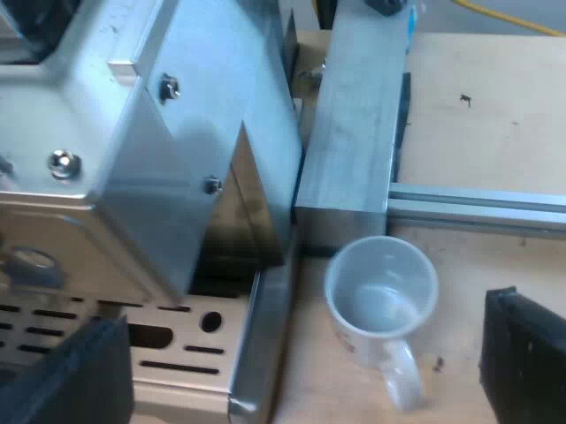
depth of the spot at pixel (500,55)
62.8 centimetres
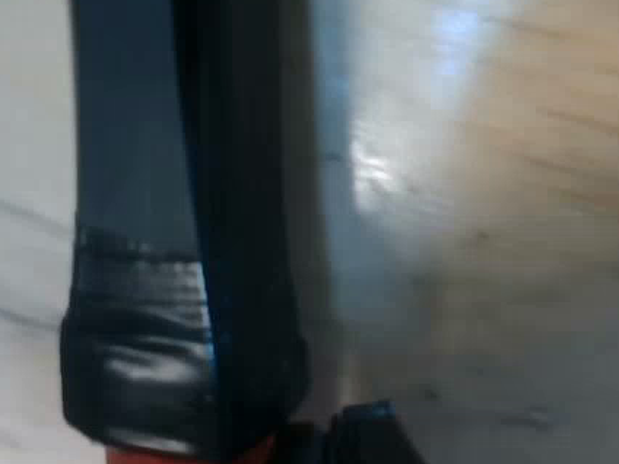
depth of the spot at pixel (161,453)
11.3 centimetres
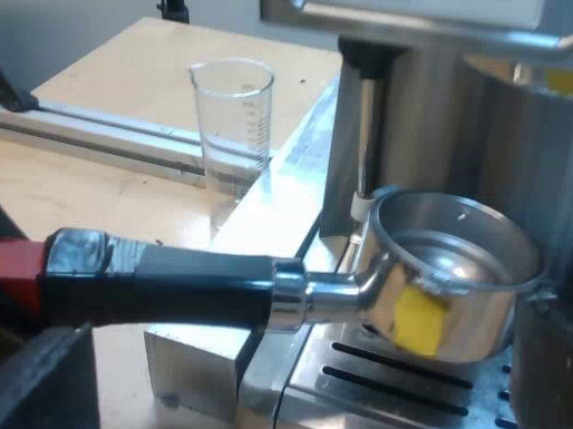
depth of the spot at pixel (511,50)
19.6 centimetres
